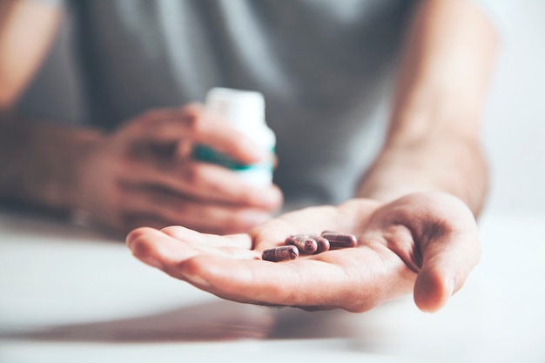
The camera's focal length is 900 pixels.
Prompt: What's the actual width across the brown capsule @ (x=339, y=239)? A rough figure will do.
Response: 8 mm

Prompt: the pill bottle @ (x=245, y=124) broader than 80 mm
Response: No

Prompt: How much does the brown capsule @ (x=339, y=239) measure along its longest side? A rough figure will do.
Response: 21 mm

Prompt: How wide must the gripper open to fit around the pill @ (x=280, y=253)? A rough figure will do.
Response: 7 mm

